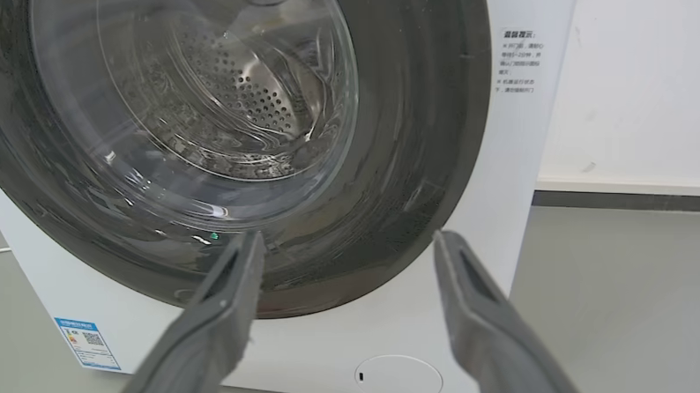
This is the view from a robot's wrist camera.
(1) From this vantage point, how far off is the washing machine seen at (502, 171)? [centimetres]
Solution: Maybe 39.5 centimetres.
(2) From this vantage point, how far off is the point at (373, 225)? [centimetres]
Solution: Maybe 40.2 centimetres.
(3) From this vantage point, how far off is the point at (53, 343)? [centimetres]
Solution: Maybe 77.9 centimetres.
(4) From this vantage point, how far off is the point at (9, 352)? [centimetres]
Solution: Maybe 76.6 centimetres.
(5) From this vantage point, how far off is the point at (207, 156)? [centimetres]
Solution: Maybe 49.0 centimetres.
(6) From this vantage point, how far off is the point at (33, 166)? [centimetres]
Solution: Maybe 43.8 centimetres.
